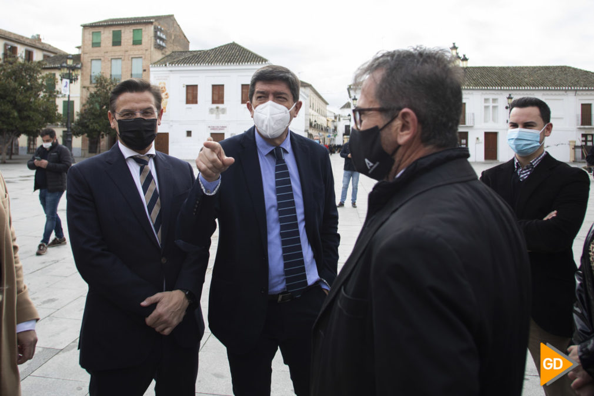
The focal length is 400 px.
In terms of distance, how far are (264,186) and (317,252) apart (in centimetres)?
49

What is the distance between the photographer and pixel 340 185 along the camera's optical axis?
601 inches

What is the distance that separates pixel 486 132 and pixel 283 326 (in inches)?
1646

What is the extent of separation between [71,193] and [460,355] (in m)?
1.83

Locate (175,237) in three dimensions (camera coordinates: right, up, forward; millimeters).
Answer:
(-614, -199, 2004)

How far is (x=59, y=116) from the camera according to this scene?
28938mm

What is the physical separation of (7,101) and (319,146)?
30.4m

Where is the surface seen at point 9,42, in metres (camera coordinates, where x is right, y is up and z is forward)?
(-29.85, 16.16, 41.06)

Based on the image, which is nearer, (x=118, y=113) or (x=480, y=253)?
(x=480, y=253)

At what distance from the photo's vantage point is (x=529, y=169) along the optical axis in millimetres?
2592

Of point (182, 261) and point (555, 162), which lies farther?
point (555, 162)

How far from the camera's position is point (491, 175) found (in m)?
2.81

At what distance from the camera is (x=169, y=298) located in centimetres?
196

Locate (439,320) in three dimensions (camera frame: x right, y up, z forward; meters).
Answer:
(0.32, -0.28, 0.90)

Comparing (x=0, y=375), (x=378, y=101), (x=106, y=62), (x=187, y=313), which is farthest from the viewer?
(x=106, y=62)

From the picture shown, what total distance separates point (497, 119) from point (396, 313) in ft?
140

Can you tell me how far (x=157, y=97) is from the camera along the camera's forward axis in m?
2.34

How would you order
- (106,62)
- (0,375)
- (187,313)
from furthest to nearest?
(106,62) → (187,313) → (0,375)

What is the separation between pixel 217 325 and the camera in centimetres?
208

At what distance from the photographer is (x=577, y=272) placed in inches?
81.1

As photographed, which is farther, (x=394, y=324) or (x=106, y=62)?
(x=106, y=62)

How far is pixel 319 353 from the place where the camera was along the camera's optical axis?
1318mm

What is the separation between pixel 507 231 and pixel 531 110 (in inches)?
79.4
